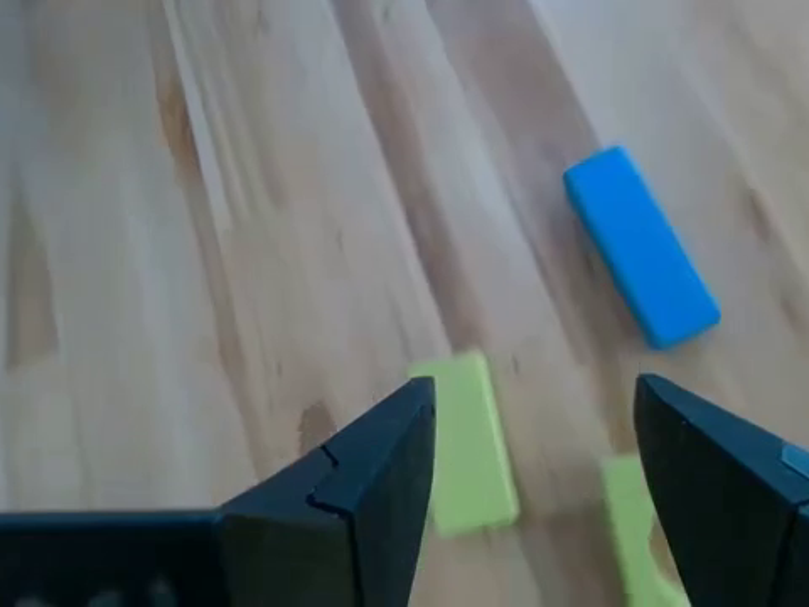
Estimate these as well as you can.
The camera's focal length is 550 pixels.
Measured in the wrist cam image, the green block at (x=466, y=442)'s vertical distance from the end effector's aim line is 0.06m down.
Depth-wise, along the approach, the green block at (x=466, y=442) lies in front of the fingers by 0.07m.
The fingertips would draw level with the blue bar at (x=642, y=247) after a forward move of 0.09m.
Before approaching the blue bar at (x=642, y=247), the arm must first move 0.05m to the right and 0.01m up.
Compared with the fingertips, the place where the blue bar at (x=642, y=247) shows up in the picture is higher.
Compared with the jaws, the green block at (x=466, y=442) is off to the left.
